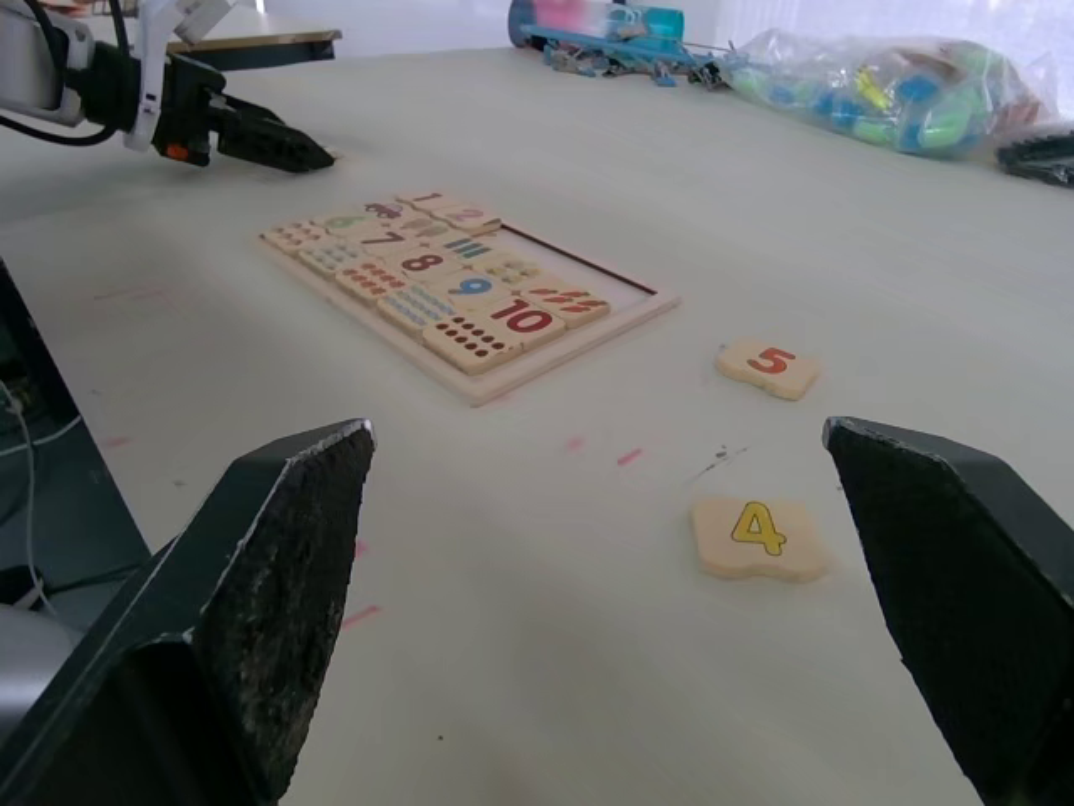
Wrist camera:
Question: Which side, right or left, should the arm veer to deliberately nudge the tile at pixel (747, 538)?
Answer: right

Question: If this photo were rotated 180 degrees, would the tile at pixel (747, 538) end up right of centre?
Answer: no

